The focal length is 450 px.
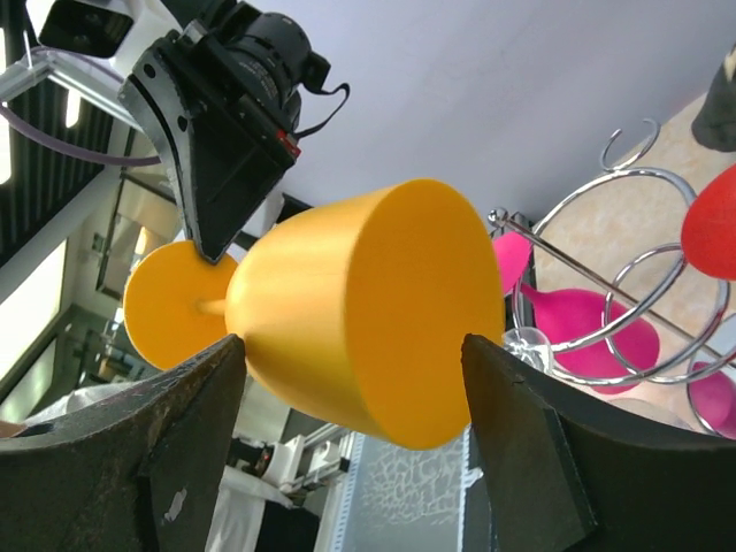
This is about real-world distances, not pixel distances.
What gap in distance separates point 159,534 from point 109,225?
4.970 metres

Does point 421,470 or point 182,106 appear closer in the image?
point 182,106

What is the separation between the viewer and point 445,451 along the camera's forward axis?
725mm

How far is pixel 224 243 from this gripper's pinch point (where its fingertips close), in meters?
0.143

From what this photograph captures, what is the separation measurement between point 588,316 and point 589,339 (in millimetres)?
160

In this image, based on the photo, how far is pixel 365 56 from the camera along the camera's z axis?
0.735 metres

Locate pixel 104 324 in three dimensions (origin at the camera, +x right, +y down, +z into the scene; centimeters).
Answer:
(-284.7, 48.6, 482.6)

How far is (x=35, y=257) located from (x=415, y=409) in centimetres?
463.0

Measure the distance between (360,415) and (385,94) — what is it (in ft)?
2.433

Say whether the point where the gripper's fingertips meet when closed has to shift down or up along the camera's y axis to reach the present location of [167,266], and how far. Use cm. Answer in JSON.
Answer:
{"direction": "up", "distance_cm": 2.7}

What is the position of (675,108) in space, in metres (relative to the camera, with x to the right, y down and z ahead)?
(0.482, -0.268, 0.697)

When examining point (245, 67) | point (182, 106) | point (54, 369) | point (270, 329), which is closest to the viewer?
point (270, 329)

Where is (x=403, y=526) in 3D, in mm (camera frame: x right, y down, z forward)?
(57, 398, 724)

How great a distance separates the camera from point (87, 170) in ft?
13.280

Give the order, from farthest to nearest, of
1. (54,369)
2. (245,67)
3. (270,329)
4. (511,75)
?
(54,369) → (511,75) → (245,67) → (270,329)

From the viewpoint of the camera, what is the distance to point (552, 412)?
0.083 m

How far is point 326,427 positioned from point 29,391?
15.904 feet

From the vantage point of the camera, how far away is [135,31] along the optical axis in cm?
27.0

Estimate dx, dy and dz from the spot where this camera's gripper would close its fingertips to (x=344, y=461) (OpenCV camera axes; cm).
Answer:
(-4.8, 38.3, 84.6)

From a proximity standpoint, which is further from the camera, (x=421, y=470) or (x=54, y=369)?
(x=54, y=369)

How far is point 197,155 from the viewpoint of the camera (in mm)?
259

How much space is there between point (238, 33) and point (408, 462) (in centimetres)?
71.0

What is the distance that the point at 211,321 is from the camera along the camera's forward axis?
9.77 inches

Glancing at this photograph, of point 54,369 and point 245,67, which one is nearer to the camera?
point 245,67

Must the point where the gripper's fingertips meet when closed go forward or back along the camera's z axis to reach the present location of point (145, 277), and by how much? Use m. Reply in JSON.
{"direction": "forward", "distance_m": 0.083}

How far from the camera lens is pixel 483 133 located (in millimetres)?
794

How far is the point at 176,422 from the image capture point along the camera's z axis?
0.091m
